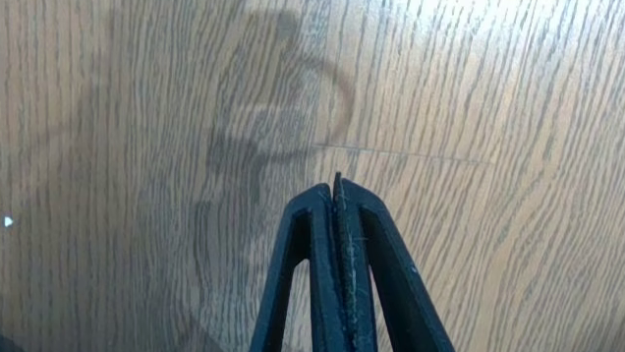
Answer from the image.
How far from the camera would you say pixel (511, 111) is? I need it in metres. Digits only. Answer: 0.426
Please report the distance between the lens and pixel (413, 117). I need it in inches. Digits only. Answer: 16.9
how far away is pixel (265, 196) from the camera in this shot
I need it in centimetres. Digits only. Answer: 44.8
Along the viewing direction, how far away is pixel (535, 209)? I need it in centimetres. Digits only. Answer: 45.0
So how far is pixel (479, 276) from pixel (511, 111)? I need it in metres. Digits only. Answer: 0.124
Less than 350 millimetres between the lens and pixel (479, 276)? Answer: nope
